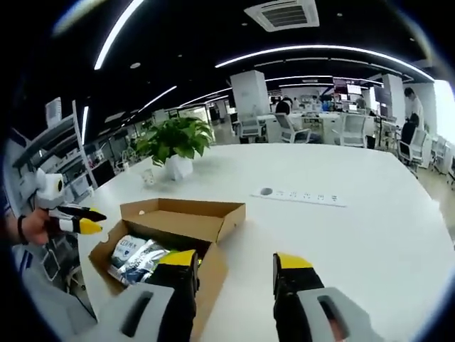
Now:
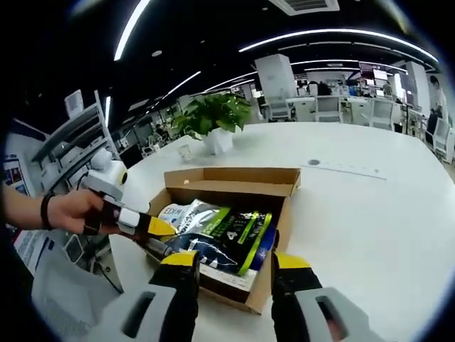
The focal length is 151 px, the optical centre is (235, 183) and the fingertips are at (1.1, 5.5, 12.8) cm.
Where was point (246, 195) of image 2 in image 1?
[184, 236]
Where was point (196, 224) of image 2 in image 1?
[148, 261]
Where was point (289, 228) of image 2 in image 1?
[223, 271]
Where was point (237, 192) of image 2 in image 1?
[176, 233]
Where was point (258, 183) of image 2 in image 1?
[206, 216]
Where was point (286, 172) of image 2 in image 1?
[230, 206]
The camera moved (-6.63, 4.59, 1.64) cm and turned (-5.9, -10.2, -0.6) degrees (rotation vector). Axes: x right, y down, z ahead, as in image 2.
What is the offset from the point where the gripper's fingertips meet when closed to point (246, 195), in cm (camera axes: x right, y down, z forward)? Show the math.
In image 1: (184, 236)
Lens distortion: too large to triangulate
Estimated depth ≈ 24.1 cm
Right of the camera = (x − centre x) × depth / focal length = (246 − 235) × 24.1 / 151 = 1.8 cm
Down from the camera = (y − centre y) × depth / focal length = (195 − 183) × 24.1 / 151 = 1.9 cm
From the fingertips = (right, down, depth) − fingertips = (1.8, 1.9, 24.1) − (1.1, 5.5, 12.8) = (0.7, -3.6, 11.3) cm
Is that point where the fingertips would close? no
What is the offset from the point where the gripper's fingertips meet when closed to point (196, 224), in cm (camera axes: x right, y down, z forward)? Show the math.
In image 1: (148, 261)
Lens distortion: too large to triangulate
Estimated depth ≈ 24.1 cm
Right of the camera ≈ -6.5 cm
Down from the camera ≈ 6.8 cm
From the fingertips = (right, down, depth) − fingertips = (-6.5, 6.8, 24.1) − (1.1, 5.5, 12.8) = (-7.6, 1.3, 11.3) cm
Is that point where the fingertips would close? no
